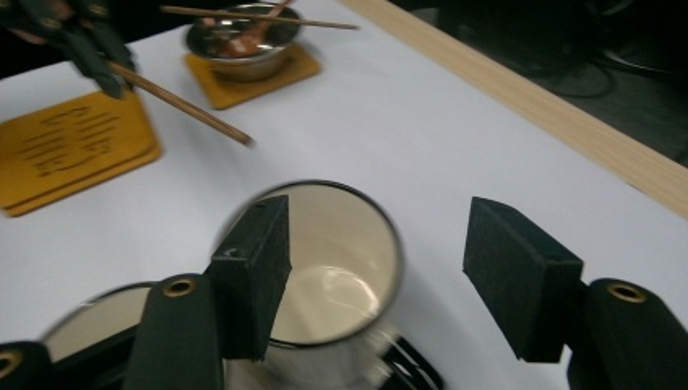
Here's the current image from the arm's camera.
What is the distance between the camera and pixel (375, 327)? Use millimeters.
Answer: 143 millimeters
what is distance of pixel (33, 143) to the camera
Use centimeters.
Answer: 35.7 centimeters
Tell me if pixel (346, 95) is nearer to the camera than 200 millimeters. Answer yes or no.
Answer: No
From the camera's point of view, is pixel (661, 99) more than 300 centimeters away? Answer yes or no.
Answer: No
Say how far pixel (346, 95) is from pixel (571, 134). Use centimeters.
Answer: 24.6 centimeters
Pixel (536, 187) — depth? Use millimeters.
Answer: 303 millimeters
